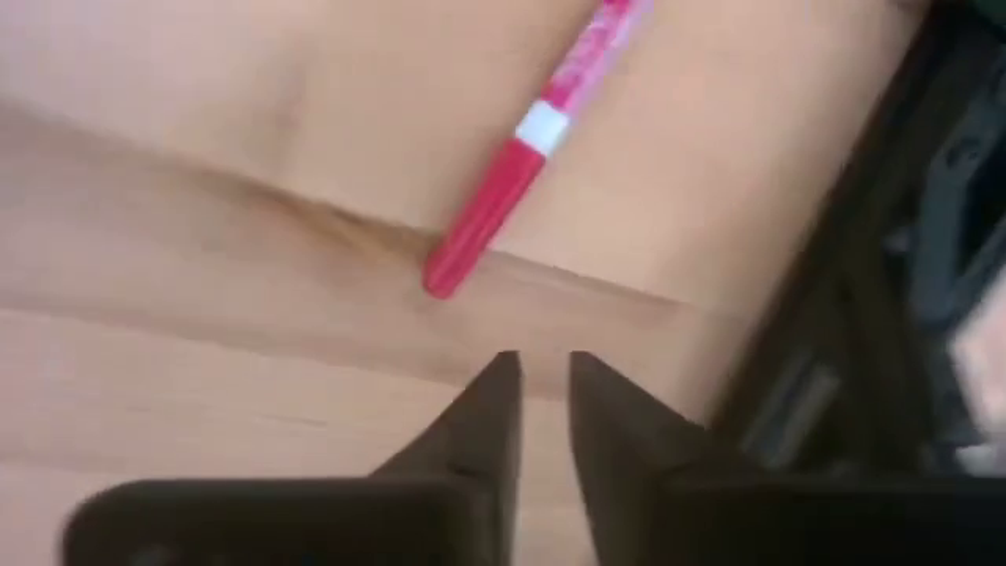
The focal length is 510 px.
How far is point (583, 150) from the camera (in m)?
0.14
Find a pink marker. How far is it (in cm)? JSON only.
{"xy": [539, 132], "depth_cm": 13.1}
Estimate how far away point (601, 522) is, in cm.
8.3
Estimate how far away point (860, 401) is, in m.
0.16
